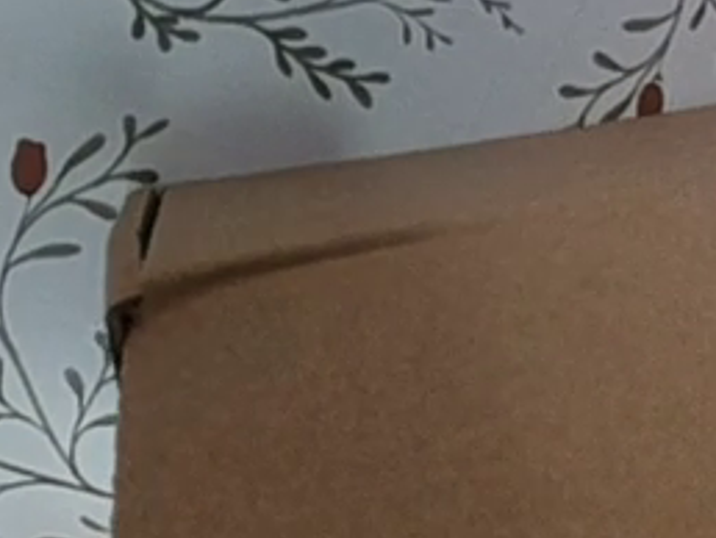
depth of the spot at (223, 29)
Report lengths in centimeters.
17.8 centimetres
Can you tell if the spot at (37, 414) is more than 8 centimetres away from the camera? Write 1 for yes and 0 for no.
1
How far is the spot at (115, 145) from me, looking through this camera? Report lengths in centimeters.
18.0 centimetres
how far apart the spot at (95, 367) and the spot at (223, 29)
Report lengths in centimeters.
7.4 centimetres
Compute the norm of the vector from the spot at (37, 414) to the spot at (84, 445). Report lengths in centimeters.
1.2 centimetres
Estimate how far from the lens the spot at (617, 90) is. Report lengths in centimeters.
19.9 centimetres
